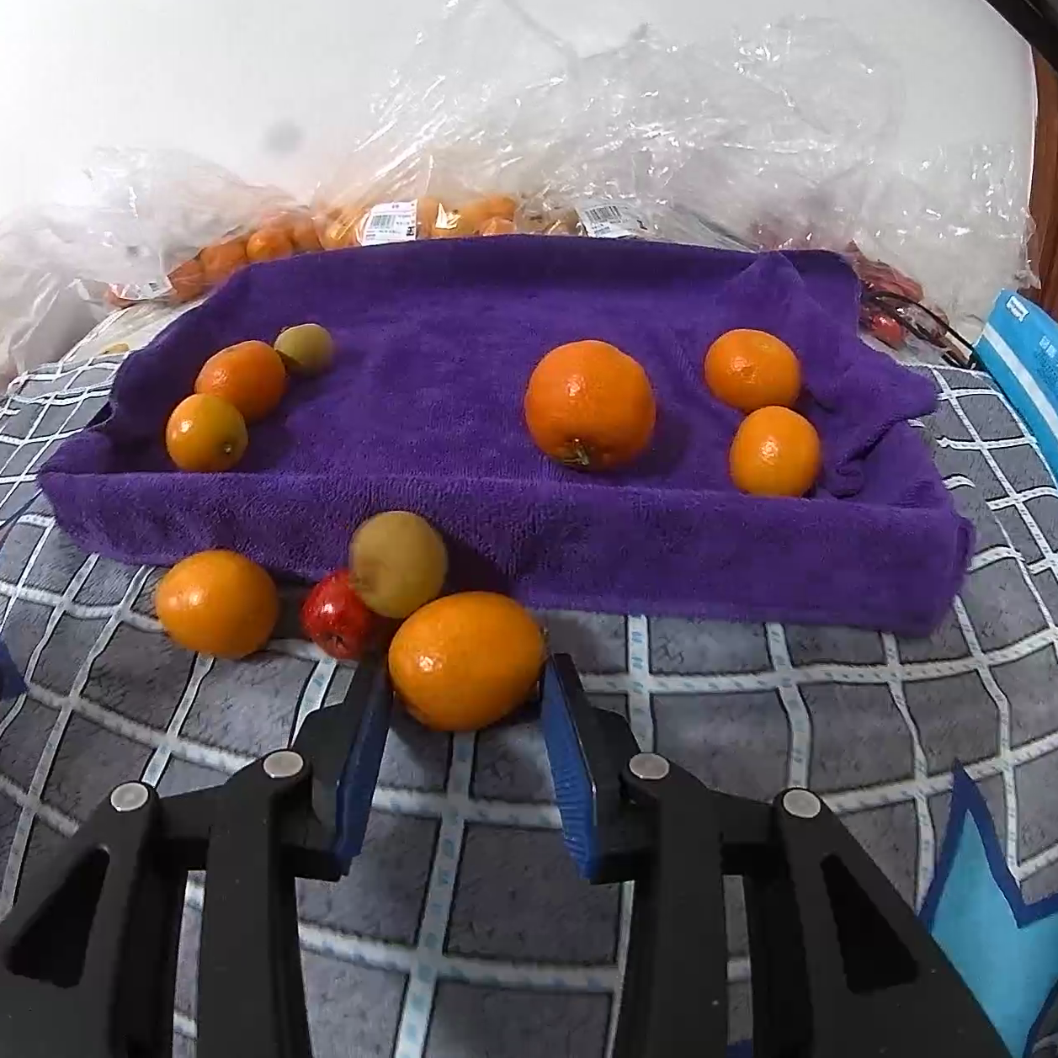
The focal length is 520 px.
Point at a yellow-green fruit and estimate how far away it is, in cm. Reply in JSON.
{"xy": [397, 554], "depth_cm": 12.1}
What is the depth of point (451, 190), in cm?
32.4
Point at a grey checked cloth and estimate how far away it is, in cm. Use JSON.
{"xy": [463, 938], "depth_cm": 8.7}
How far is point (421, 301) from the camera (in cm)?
27.1
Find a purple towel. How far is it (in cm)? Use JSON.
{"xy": [439, 330], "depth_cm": 25.1}
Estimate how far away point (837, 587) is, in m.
0.119
